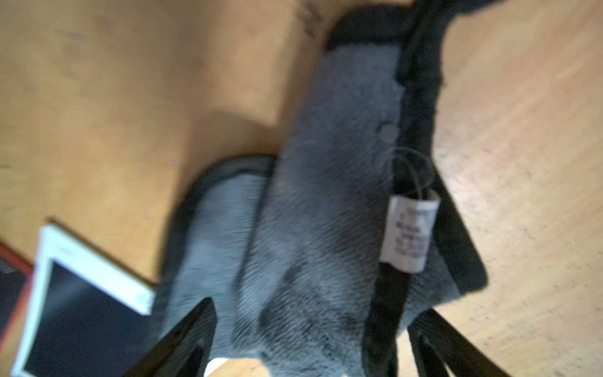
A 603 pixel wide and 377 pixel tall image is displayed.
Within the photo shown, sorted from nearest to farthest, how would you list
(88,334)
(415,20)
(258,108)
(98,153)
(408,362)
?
(415,20) < (258,108) < (98,153) < (408,362) < (88,334)

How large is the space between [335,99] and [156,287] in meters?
0.16

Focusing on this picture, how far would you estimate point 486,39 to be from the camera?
7.9cm

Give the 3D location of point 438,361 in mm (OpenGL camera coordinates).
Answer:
(51, -61, -78)

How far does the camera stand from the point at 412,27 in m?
0.08

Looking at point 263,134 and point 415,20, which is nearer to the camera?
point 415,20

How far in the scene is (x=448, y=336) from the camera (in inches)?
2.78

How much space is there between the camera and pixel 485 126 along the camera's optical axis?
3.50 inches

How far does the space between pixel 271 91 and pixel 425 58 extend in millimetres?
62

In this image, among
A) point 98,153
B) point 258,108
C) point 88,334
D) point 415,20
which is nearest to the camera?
point 415,20

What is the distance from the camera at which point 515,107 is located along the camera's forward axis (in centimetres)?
8.5

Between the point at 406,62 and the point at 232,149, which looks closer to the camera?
the point at 406,62

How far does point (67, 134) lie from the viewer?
117 millimetres

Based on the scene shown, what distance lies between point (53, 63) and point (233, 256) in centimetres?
12.6

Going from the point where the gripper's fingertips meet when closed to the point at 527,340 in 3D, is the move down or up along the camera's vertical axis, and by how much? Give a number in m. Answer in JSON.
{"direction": "down", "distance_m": 0.037}

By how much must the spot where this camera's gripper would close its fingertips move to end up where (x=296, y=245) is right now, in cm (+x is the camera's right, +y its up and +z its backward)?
(-0.4, 2.6, -0.2)

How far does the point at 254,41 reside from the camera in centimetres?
8.9

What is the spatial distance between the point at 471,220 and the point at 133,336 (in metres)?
0.26

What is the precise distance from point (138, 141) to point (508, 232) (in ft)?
0.64

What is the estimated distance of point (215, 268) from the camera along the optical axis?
123 millimetres

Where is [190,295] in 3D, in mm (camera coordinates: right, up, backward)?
(-71, -64, -132)

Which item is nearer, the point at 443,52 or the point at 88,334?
the point at 443,52

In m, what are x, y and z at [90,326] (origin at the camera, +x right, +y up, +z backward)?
(-0.181, -0.110, -0.179)

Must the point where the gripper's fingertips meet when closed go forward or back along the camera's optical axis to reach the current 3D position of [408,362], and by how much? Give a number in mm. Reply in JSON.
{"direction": "forward", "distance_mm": 53}

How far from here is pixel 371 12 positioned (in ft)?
0.26

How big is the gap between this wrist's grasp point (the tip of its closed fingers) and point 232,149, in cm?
7.9

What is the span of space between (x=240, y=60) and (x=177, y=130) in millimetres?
47
